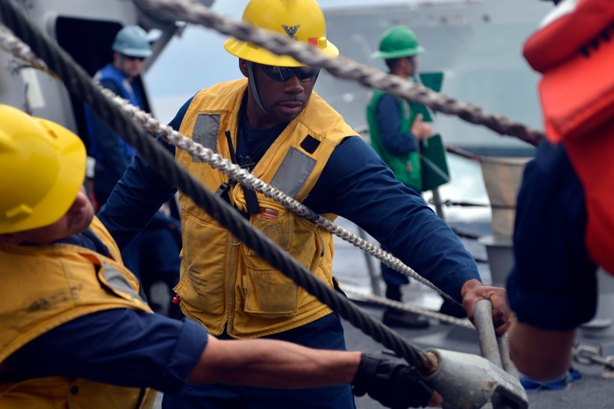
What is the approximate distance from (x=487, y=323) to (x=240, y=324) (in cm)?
80

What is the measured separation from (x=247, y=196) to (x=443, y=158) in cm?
349

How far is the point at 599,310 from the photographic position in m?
4.97

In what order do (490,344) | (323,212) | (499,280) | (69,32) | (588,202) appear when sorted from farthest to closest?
(69,32)
(499,280)
(323,212)
(490,344)
(588,202)

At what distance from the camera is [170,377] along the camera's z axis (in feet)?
5.26

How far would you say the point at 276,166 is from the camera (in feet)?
7.65

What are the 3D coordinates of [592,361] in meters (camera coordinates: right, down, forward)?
(1.62, 0.89, 4.63)

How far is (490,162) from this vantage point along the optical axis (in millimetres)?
5144

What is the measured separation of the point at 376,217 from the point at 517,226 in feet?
3.25

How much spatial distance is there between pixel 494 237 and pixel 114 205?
3.17 metres

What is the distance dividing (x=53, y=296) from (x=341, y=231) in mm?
1048

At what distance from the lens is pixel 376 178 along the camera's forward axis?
231cm

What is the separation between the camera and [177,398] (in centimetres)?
239

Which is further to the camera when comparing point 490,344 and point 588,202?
point 490,344

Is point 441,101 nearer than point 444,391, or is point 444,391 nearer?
point 441,101

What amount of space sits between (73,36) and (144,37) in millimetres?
2190

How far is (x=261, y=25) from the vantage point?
8.12 ft

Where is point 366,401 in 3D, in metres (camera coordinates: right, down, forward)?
(0.33, 1.10, 4.49)

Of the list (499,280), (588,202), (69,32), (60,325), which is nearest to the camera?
(588,202)

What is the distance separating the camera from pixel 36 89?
577 centimetres

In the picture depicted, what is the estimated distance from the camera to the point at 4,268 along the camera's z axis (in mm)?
1584

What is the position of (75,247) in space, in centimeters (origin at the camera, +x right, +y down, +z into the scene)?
(-49, 9, 170)

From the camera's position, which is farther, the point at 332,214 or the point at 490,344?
the point at 332,214
